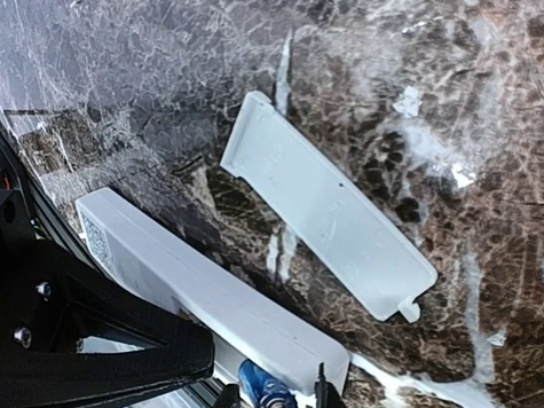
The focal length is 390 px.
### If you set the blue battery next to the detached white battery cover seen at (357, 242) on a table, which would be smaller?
blue battery

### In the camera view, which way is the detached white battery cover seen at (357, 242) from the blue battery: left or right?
right

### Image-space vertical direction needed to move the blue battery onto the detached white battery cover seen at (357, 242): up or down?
up

